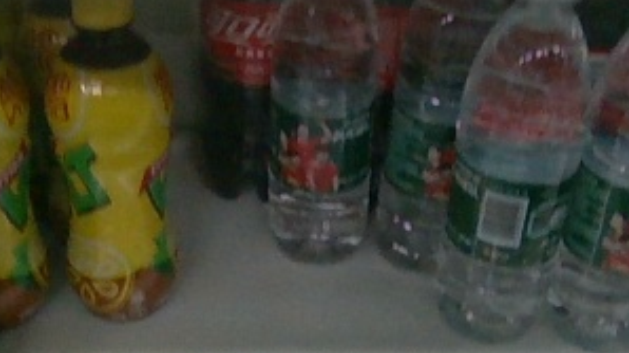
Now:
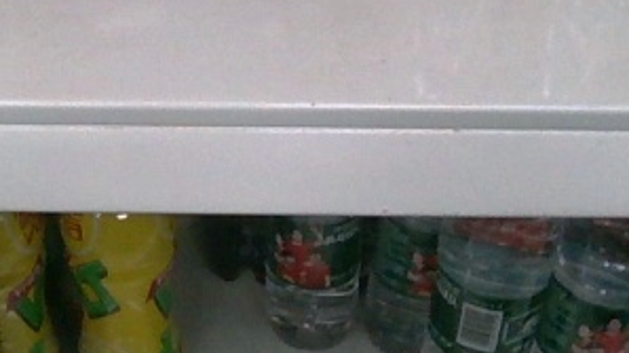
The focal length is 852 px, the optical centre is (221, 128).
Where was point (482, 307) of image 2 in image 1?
[505, 195]
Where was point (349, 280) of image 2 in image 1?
[358, 185]
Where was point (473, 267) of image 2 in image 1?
[496, 149]
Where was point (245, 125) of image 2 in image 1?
out of view
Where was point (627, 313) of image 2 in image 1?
out of view
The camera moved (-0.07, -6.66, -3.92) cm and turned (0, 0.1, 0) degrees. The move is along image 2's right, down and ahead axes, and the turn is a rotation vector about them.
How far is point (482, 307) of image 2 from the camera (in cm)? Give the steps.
In image 1: (505, 195)
Lens distortion: small
Without the rotation = (505, 195) rotated by (0, -0.1, 0) degrees = (503, 195)
Parallax in y = 195 − 307 = -112 px
Pixels from centre = 195 − 128 = 67 px
Depth = (focal length × move down − pixels from centre × move ahead) ÷ parallax = (852 × (-6.66) − 67 × (-3.92)) ÷ (-112) = (-5674.32 − (-262.64)) ÷ (-112) = -5411.68 ÷ (-112) = 48.3 cm
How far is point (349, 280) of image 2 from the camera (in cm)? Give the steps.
In image 1: (358, 185)
Lens distortion: small
Without the rotation = (358, 185) rotated by (0, -0.1, 0) degrees = (356, 185)
Parallax in y = 185 − 280 = -95 px
Pixels from centre = 185 − 128 = 57 px
Depth = (focal length × move down − pixels from centre × move ahead) ÷ parallax = (852 × (-6.66) − 57 × (-3.92)) ÷ (-95) = (-5674.32 − (-223.44)) ÷ (-95) = -5450.88 ÷ (-95) = 57.4 cm
